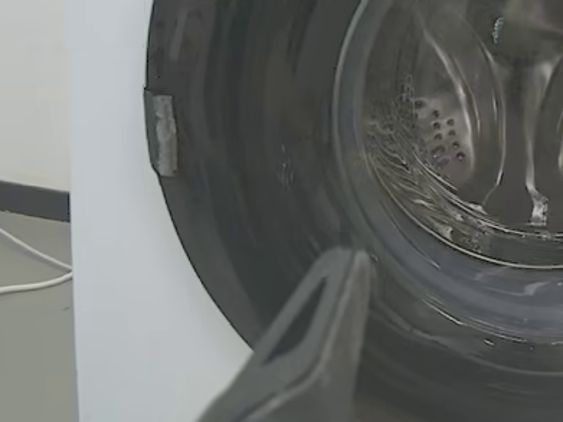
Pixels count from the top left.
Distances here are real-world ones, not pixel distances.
So how far is pixel <208, 307> from pixel <514, 219>? Reply in plain English.
About 8.8 inches.

Compare the depth of pixel <457, 68> and pixel <208, 307>. Which is farther? Reply in plain English.
That would be pixel <208, 307>.

Give an estimate of the distance between pixel <457, 68> and pixel <91, 138>. Reply in plain English.
About 9.0 inches, straight-line.

In this picture, how far from the camera is pixel <514, 219>? Reply in plain English.
Roughly 19.7 inches.

Estimate the camera's range to pixel <91, 58>. Reply in plain English.
It's about 18.2 inches away.

Please compute the straight-line distance between pixel <208, 177> and pixel <91, 58>. Reply in plain English.
Around 3.7 inches, point to point.

